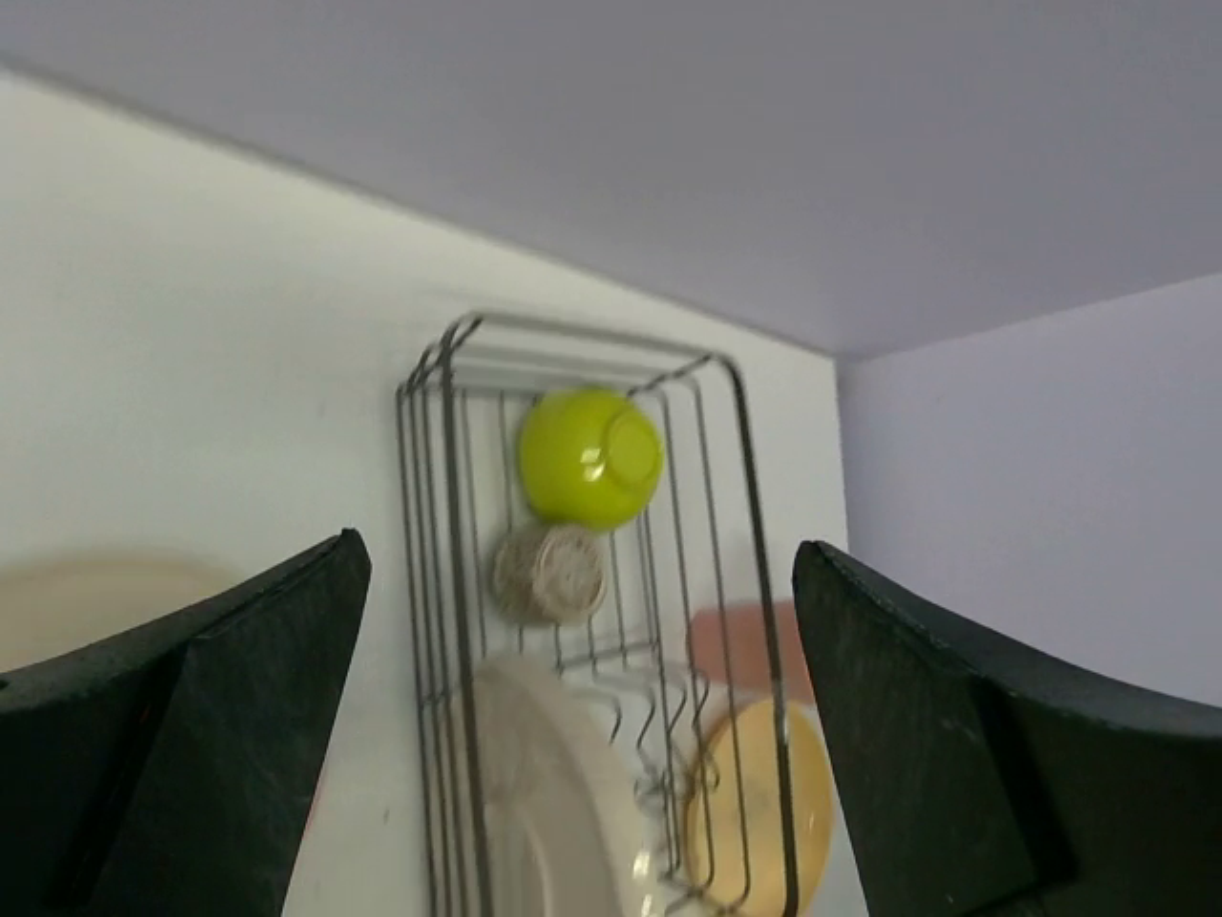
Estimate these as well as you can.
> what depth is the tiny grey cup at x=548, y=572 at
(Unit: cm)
47.2 centimeters
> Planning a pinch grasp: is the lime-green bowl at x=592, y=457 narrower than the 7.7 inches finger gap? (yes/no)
Yes
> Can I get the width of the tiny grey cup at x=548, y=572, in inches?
2.9 inches
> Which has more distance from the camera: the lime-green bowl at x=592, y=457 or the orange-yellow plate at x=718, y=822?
The orange-yellow plate
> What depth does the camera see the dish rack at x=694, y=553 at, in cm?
66.4 centimeters
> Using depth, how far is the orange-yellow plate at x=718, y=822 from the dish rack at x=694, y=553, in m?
0.230 meters
